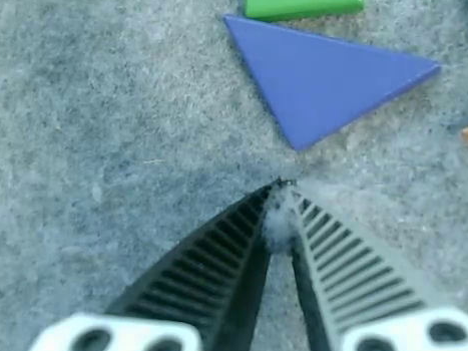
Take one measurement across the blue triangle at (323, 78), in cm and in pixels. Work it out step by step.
Actual size: about 3.1 cm
Edges: (309, 146), (332, 38)
Apparent size = sqrt((332 - 309)^2 + (146 - 38)^2) = 110 px
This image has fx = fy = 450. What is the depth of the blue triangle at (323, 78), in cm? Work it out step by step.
Distance from the camera = focal length * actual size / apparent size = 450 * 3.1 / 110 = 12.7 cm
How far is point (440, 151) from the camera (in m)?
0.127
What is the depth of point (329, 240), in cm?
10.0
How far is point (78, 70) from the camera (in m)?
0.152
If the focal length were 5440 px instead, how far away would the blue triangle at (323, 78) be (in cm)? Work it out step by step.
Distance from the camera = focal length * actual size / apparent size = 5440 * 3.1 / 110 = 153.3 cm
